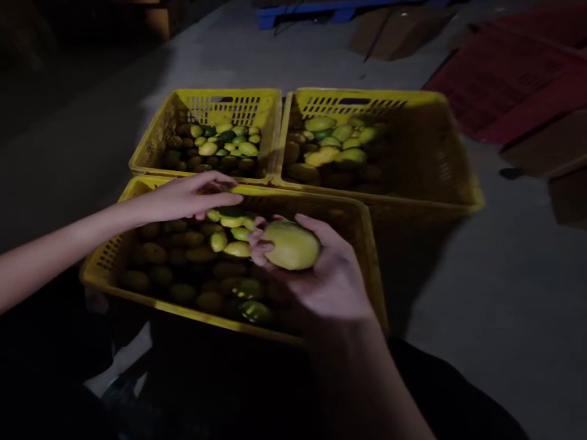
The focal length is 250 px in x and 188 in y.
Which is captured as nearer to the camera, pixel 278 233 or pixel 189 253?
pixel 278 233

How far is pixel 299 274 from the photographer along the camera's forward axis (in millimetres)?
279

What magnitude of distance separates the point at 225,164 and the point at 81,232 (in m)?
0.747

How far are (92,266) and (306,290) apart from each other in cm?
39.7

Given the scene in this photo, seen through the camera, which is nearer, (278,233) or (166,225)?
(278,233)

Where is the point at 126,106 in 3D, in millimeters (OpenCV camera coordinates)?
(-855, -890, 1169)

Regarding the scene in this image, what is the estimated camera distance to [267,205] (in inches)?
25.71

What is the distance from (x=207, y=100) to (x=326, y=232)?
82.3 centimetres

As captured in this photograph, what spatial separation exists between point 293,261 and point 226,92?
0.813 meters

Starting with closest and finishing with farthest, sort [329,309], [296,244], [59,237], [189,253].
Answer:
1. [59,237]
2. [329,309]
3. [296,244]
4. [189,253]

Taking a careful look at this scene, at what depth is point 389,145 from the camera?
96.9 centimetres

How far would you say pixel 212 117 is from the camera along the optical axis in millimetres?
883

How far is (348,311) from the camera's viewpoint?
250 mm

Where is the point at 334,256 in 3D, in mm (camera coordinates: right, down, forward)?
(31, 41, 276)

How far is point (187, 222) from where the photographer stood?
2.067 feet

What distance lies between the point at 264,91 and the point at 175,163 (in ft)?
1.344

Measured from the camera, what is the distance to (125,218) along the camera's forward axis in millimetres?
190

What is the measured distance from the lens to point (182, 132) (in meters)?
0.854

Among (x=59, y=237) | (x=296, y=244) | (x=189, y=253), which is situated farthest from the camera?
(x=189, y=253)

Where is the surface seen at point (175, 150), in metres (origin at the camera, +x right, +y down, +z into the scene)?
(-0.366, -0.326, 0.818)

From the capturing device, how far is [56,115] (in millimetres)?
988

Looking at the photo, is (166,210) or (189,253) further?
(189,253)

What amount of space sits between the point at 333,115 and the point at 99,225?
3.083 feet
